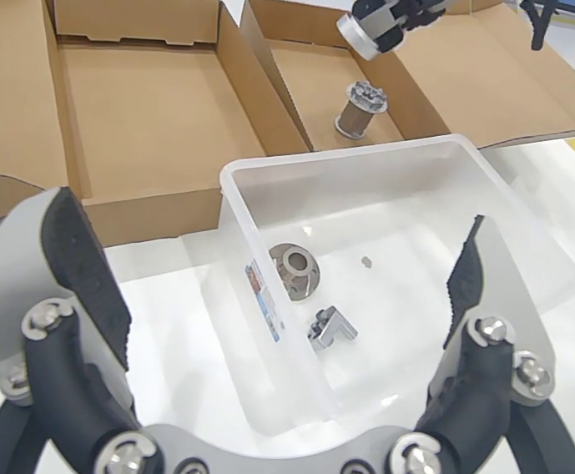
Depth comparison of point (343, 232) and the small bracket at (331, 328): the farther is point (343, 232).
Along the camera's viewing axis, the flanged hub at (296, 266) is 15.1 in out.
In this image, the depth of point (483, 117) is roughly 21.1 in.
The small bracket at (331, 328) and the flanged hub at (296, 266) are 2.5 in apart.
